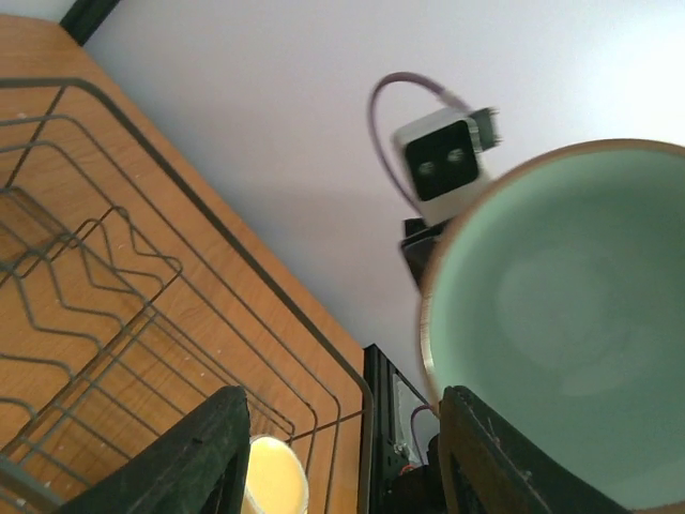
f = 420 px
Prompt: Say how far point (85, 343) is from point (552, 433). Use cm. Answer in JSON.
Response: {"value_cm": 34.6}

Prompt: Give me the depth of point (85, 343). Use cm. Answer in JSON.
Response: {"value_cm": 34.3}

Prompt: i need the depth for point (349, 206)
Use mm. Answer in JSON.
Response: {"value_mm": 714}

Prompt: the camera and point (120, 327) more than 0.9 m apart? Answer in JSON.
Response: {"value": false}

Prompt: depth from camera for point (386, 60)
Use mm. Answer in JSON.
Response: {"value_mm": 618}

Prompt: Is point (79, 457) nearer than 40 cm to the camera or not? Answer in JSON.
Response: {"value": true}

